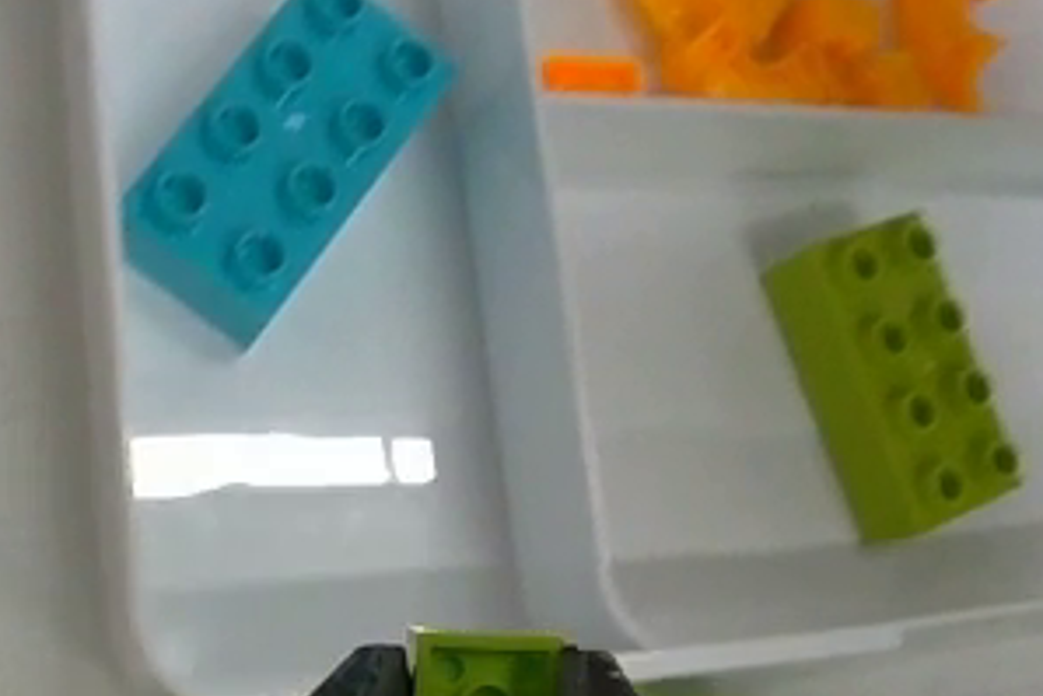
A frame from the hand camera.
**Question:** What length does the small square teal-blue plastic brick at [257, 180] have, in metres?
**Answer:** About 0.065 m.

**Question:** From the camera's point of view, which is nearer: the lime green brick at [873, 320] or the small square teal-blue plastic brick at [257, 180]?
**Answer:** The small square teal-blue plastic brick.

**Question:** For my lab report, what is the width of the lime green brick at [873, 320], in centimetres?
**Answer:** About 3.5 cm.

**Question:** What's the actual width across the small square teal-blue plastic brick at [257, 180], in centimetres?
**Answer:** About 3.0 cm.

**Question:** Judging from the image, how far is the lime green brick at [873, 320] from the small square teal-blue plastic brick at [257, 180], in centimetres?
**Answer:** About 12.4 cm.

